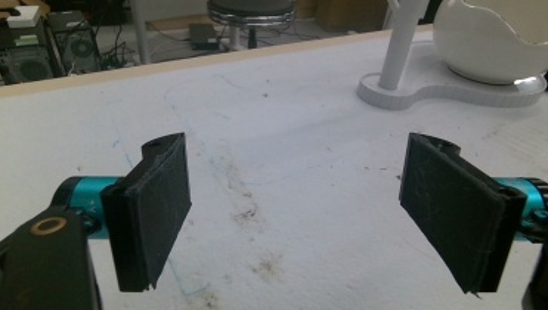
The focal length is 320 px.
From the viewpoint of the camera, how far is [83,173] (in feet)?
0.728

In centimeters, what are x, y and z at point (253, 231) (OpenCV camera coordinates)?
(-1.3, 4.6, 19.4)

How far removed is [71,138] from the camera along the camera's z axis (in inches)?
9.96

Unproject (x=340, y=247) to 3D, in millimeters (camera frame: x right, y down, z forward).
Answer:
(39, 54, 189)

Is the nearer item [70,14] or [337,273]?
[337,273]

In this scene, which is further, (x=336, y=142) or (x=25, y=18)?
(x=25, y=18)

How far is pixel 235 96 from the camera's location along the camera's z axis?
1.064ft

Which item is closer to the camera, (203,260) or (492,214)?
(492,214)

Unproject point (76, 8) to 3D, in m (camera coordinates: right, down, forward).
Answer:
(-1.400, -1.040, 2.205)

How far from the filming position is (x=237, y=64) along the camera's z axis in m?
0.389

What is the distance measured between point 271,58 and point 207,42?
1.889 meters

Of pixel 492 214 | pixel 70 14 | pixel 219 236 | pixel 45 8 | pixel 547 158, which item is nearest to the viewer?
pixel 492 214

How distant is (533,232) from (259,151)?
0.199 m

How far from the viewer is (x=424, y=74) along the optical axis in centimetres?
37.1

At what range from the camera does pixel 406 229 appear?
204mm

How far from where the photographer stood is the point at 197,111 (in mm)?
297

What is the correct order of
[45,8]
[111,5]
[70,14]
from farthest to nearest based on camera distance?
[111,5] → [45,8] → [70,14]

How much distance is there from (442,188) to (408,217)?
13.6 centimetres

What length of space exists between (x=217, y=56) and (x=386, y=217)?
11.70 inches

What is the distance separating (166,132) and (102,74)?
0.144m

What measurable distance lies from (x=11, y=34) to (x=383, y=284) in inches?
61.11

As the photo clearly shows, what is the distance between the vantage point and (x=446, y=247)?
85 mm

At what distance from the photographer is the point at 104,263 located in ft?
0.556
